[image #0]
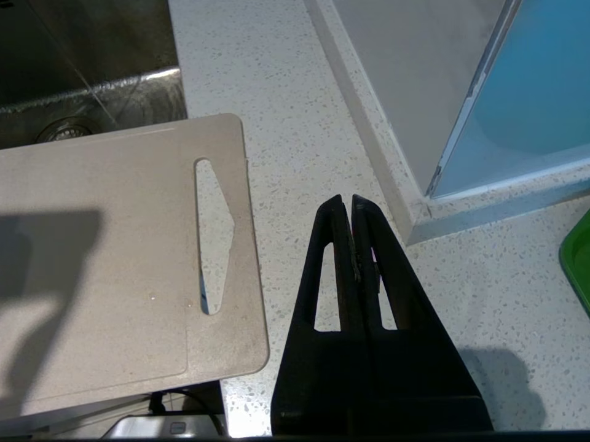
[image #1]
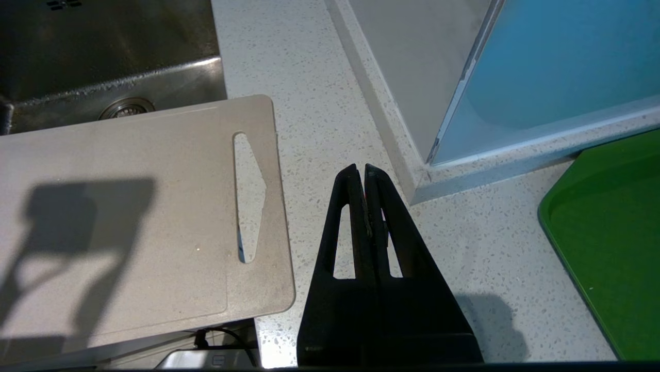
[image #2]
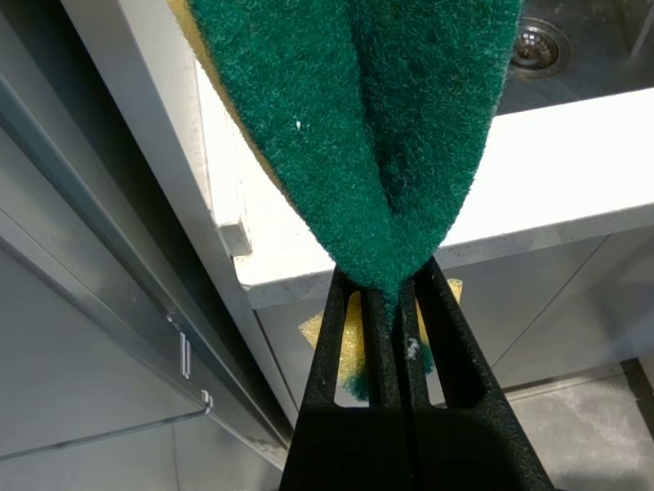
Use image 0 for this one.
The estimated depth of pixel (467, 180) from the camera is two hundred ninety-nine millimetres.
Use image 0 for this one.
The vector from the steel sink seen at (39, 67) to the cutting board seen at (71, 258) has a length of five hundred ten millimetres.
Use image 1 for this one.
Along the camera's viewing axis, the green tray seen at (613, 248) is three hundred twenty-eight millimetres out.
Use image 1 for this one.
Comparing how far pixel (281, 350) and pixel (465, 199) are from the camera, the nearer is pixel (281, 350).
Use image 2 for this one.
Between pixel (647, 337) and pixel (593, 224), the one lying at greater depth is pixel (647, 337).
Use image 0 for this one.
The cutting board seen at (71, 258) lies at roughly three hundred sixty-eight millimetres from the camera.
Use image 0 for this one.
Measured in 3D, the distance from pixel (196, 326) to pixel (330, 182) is one hundred eighty-eight millimetres.
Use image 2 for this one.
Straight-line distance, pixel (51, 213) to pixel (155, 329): one hundred twenty-seven millimetres.
